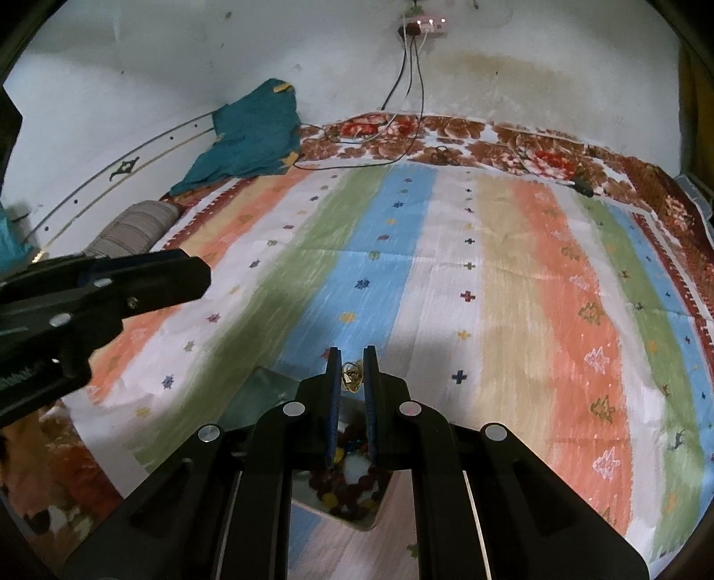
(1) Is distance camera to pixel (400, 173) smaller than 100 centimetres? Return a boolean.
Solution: True
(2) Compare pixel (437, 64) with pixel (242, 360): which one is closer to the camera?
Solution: Pixel (242, 360).
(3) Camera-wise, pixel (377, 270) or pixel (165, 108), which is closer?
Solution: Pixel (377, 270).
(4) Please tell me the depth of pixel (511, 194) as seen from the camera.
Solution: ~52.3 centimetres.
